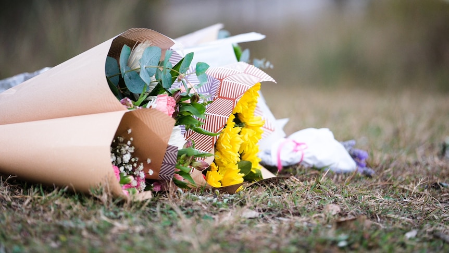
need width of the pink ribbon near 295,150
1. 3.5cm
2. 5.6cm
2
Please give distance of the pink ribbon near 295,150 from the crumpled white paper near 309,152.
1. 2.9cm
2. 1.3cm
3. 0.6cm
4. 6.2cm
1
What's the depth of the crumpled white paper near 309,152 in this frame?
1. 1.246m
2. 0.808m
1
